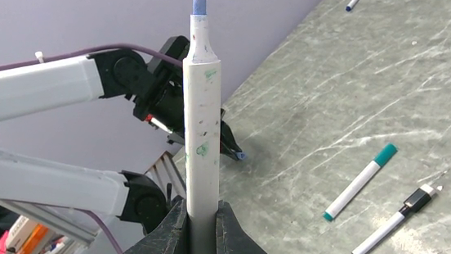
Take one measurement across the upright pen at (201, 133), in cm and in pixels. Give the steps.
True size ≈ 1.3 cm
Opposite edges: (185, 133), (220, 133)
Size in pixels = 220 − 185 = 35 px
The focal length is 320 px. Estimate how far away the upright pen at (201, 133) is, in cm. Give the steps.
Distance from the camera = focal length × true size ÷ size in pixels = 320 × 1.3 ÷ 35 = 11.9 cm
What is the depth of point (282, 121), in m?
0.582
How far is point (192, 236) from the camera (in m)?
0.129
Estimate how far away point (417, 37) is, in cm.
47.8
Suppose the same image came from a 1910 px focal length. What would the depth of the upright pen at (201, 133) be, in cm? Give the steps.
Distance from the camera = focal length × true size ÷ size in pixels = 1910 × 1.3 ÷ 35 = 70.9 cm
